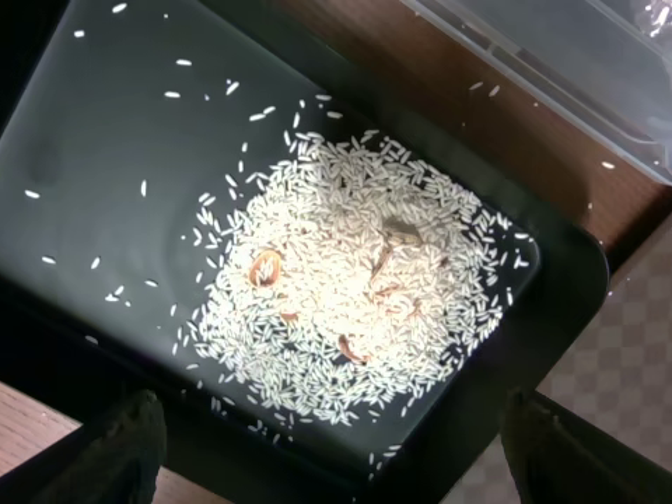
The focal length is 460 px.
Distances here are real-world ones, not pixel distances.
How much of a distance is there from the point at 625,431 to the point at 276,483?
193mm

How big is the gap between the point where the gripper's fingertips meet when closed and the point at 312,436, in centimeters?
16.2

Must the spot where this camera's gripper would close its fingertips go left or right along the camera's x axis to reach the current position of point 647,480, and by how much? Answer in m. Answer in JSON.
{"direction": "right", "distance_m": 0.042}

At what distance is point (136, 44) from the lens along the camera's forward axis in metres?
0.196

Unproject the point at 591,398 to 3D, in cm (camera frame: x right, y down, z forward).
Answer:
(13.9, 7.9, 24.7)

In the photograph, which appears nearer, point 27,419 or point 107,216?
point 107,216

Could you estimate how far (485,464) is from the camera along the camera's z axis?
252mm

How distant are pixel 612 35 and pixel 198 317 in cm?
21.5

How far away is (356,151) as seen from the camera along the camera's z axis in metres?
0.211

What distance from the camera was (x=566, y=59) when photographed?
0.199 meters

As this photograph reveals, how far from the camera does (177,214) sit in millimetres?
213

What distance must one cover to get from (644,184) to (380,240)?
0.441 ft

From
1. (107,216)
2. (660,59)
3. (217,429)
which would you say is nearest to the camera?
(660,59)

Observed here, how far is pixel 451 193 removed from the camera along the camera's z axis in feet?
0.714

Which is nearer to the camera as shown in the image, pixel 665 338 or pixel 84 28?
pixel 84 28

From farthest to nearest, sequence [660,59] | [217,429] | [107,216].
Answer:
[217,429] → [107,216] → [660,59]

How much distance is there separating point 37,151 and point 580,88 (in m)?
0.250

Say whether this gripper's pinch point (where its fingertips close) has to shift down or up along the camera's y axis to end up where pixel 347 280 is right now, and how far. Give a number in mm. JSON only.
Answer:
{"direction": "up", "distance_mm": 20}

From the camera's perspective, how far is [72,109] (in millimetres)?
201

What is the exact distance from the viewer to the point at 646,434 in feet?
0.832

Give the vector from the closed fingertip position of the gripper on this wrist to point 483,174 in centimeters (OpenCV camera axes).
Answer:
(6.6, -6.8, 10.3)

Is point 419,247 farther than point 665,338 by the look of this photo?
No

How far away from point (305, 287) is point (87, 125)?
12.4 cm

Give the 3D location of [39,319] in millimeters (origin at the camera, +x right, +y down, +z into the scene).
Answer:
(-145, 33, 219)

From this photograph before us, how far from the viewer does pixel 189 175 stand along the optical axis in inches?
8.24

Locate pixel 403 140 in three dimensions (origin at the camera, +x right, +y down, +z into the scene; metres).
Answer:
(0.031, -0.051, 0.210)

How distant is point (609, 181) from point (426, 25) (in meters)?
0.117
